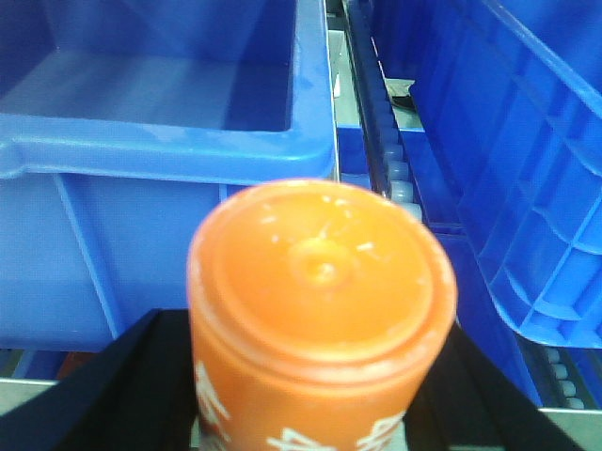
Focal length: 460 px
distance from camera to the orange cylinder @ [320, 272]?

about 8 centimeters

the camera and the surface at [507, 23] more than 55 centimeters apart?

no

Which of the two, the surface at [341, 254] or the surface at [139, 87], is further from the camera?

the surface at [139, 87]

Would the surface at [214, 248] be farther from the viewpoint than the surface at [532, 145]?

no

